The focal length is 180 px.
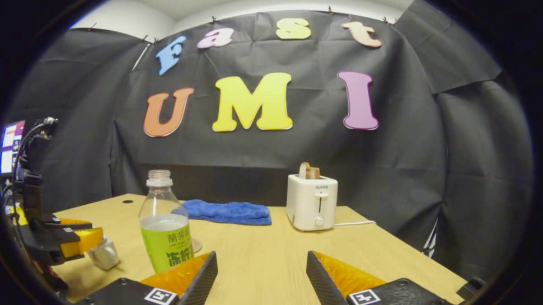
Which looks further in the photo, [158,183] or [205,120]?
[205,120]

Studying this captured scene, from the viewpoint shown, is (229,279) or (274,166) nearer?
(229,279)

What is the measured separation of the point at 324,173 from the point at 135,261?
0.70m

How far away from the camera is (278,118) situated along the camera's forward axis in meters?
0.75

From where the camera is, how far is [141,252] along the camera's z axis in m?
0.25

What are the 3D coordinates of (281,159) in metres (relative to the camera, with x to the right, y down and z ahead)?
(0.042, 0.030, 0.726)

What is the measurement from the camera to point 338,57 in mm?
770

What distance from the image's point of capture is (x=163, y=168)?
2.636 feet

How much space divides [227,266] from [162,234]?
20.1cm

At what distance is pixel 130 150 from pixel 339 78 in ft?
4.08

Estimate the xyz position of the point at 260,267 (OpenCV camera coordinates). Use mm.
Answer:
(-20, 244, 271)

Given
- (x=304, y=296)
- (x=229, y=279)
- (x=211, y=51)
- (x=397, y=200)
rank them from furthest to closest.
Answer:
(x=211, y=51) → (x=397, y=200) → (x=229, y=279) → (x=304, y=296)

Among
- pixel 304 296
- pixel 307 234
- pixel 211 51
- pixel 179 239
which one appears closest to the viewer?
pixel 179 239

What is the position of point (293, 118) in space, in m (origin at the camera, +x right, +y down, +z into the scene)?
(0.093, -0.162, 0.742)

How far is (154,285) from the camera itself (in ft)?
0.19

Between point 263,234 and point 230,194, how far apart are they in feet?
1.16

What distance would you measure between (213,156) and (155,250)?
659mm

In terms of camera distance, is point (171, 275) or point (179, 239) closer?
point (171, 275)

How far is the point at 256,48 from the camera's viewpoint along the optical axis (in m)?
0.87

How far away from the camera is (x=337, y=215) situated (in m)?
0.58

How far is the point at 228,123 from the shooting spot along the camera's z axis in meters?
0.79

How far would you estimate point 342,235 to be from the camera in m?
0.41

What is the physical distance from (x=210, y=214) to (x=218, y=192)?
0.733ft
